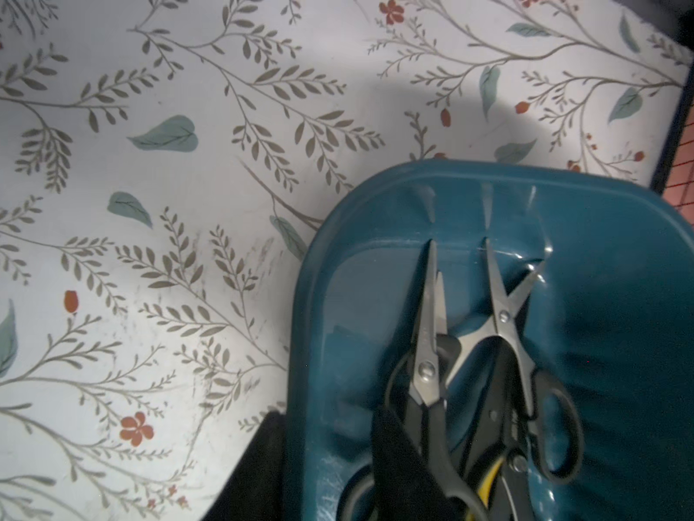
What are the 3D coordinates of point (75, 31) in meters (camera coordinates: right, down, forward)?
(-0.135, -0.107, 0.135)

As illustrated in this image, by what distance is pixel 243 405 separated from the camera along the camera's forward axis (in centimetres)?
14.0

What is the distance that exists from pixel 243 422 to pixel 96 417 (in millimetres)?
67

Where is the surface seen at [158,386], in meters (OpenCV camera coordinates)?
(-0.091, 0.056, 0.133)

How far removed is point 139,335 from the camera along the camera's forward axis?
0.13 meters

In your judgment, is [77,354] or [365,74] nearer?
[77,354]

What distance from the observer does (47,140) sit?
0.13 meters

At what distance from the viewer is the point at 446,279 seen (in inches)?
6.25

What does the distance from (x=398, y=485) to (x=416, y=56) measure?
0.19m

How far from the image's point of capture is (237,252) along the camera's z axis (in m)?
0.14

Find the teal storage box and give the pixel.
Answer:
(497, 181)

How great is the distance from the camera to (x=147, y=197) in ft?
0.45

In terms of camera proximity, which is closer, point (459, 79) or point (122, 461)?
point (122, 461)

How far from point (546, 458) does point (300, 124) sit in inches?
8.08

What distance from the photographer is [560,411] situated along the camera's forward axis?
0.511ft

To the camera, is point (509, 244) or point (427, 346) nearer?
point (427, 346)

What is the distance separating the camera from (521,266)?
0.17 m

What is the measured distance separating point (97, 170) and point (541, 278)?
237mm
